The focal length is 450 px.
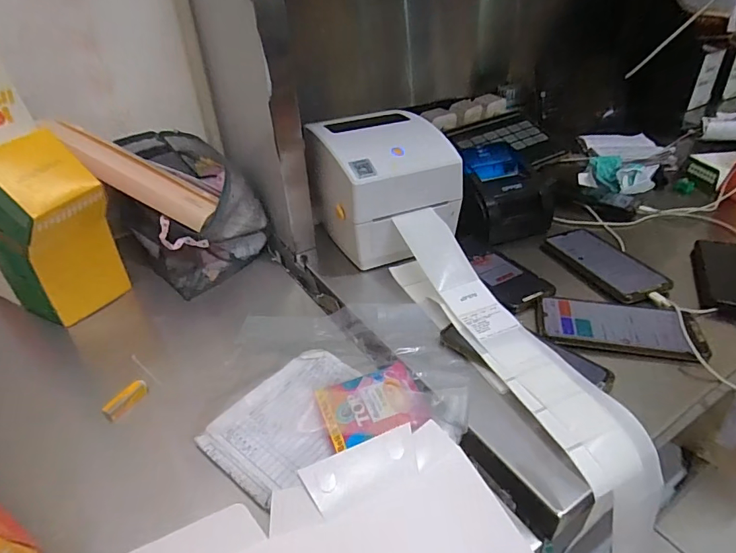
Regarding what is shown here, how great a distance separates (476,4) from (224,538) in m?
1.704

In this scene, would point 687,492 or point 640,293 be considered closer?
point 640,293

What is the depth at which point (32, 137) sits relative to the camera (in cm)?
53.2

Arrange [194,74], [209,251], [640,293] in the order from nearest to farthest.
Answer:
[640,293] < [209,251] < [194,74]

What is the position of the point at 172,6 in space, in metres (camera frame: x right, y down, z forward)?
(-0.309, -0.428, 0.720)

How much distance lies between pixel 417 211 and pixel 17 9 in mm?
628

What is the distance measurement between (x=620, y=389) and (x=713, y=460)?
883mm

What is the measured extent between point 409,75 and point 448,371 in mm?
1899

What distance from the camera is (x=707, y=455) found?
1076 millimetres

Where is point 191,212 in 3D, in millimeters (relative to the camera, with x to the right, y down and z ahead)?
(-242, -89, 625)

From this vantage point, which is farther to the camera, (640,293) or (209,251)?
(209,251)

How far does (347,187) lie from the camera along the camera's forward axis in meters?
0.601

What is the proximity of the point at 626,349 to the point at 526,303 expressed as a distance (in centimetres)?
12.1

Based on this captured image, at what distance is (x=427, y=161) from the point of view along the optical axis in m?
0.627

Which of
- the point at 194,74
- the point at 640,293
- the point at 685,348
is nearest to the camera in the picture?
the point at 685,348

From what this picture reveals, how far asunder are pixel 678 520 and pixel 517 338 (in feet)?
3.137

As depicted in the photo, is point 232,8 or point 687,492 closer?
point 232,8

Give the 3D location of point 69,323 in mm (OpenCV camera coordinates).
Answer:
(-415, 66, 630)

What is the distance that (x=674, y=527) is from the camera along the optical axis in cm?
107.8

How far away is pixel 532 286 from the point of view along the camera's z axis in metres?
0.601

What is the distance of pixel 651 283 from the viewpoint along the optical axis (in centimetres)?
58.4

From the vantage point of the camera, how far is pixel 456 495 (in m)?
0.381

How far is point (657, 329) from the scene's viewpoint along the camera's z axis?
1.691 ft
